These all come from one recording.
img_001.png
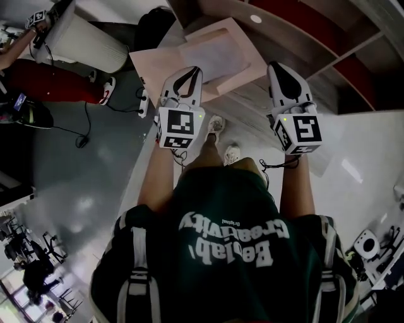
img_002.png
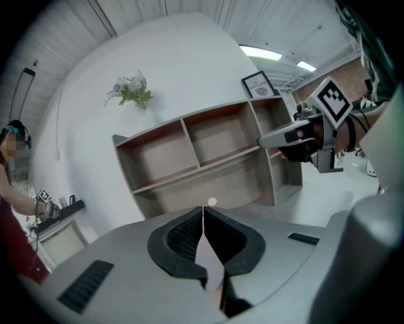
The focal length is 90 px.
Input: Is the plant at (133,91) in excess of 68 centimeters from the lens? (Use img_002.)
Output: no
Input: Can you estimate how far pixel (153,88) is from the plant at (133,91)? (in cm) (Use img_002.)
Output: approximately 18.8 centimeters
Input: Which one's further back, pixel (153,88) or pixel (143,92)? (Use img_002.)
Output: pixel (153,88)
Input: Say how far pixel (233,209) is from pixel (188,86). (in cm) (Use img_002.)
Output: approximately 76.1 centimeters
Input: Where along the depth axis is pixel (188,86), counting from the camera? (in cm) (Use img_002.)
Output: approximately 46.5 centimeters
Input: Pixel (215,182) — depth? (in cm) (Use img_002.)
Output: approximately 50.6 centimeters
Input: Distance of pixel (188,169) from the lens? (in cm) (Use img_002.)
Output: approximately 44.5 centimeters
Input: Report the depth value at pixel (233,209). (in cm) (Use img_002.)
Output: approximately 50.8 centimeters
